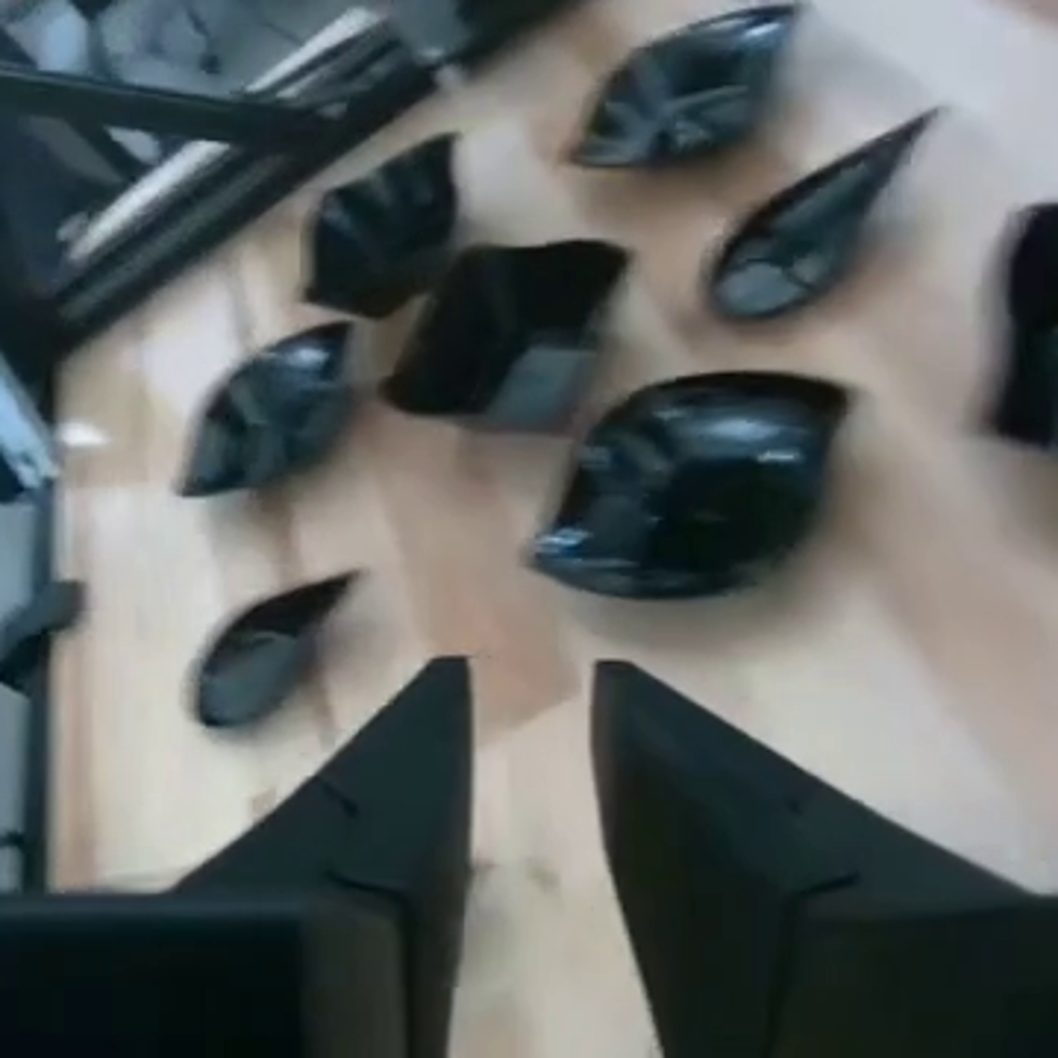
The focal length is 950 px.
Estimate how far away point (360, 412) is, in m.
0.44
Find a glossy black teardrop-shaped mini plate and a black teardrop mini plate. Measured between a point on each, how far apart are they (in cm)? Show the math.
Glossy black teardrop-shaped mini plate: at (692, 501), depth ≈ 29.0 cm
Black teardrop mini plate: at (280, 407), depth ≈ 43.6 cm
Difference across the image ≈ 15.8 cm
Depth difference = 43.6 − 29.0 = 14.6 cm
Distance = √(difference across the image² + depth difference²) = √(15.8² + 14.6²) = 21.5 cm
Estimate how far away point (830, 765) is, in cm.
26.1
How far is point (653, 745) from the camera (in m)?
0.08
